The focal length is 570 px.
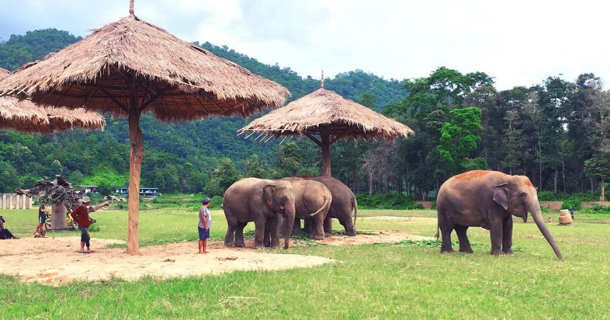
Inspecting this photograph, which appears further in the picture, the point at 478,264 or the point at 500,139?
the point at 500,139

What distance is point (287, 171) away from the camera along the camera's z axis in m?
55.1

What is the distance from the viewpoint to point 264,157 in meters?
77.9

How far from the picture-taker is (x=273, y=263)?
995cm

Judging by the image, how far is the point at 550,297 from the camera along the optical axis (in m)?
7.27

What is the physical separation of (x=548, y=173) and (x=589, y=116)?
27.0 feet

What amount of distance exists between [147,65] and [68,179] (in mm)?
57524

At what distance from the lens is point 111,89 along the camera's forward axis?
13422mm

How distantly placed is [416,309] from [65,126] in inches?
652

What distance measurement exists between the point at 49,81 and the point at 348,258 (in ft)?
21.7

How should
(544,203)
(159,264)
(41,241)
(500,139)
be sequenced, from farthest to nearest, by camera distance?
(500,139)
(544,203)
(41,241)
(159,264)

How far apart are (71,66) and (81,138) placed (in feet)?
226

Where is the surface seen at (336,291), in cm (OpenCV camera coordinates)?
(42, 175, 753)

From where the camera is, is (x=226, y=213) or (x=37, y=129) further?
(x=37, y=129)

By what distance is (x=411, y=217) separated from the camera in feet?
99.4

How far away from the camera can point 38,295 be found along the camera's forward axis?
287 inches

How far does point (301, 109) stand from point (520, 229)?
8.83 m

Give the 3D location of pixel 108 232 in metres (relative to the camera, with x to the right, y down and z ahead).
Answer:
(-6.86, 2.53, 19.75)

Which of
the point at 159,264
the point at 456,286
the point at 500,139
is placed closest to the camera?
the point at 456,286

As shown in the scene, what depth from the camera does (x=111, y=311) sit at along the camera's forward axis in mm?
6488

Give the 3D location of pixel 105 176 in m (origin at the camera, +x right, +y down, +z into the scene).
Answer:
(-24.00, 1.97, 67.88)

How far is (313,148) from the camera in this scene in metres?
63.6

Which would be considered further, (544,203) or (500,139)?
(500,139)
